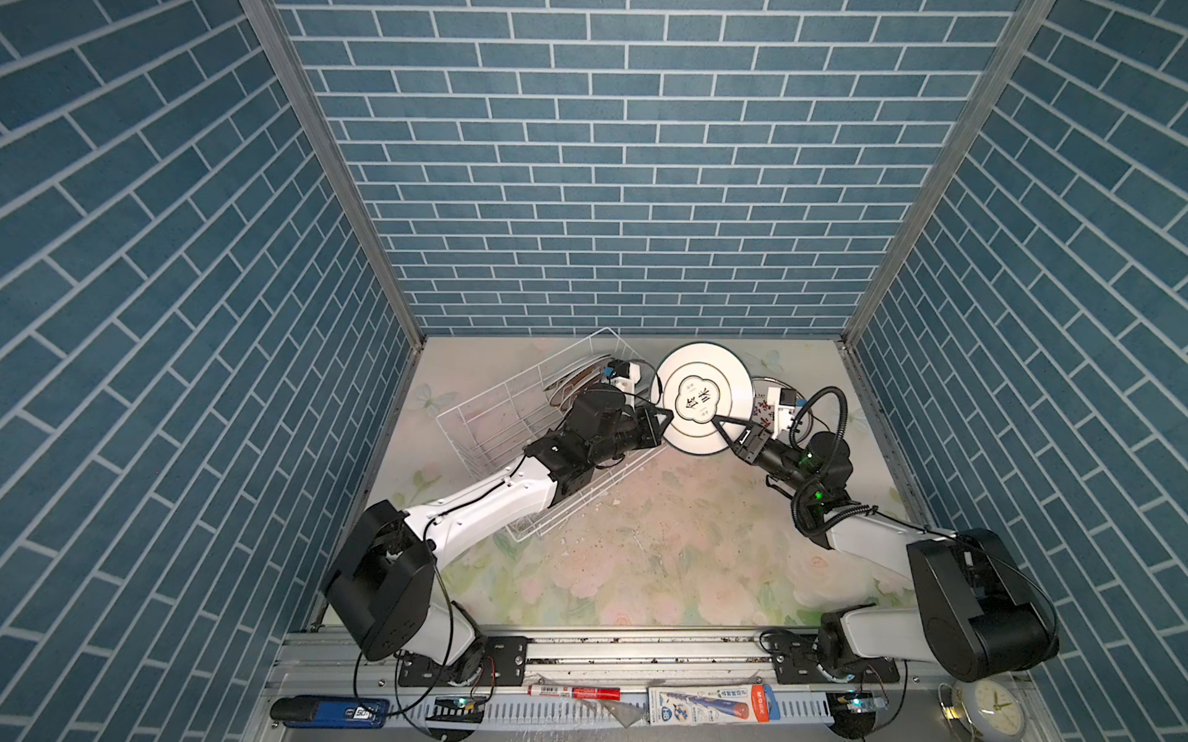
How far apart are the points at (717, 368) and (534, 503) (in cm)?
41.5
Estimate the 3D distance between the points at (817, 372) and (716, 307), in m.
0.312
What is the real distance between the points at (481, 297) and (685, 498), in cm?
70.6
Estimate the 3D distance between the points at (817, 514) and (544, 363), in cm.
62.4
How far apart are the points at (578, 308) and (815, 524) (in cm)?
76.6
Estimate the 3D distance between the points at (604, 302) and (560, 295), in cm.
11.4
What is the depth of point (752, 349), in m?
1.213
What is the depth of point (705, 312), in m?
1.212
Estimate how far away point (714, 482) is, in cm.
96.7
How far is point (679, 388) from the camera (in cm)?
79.9
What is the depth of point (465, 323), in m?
1.239
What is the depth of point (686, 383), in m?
0.800
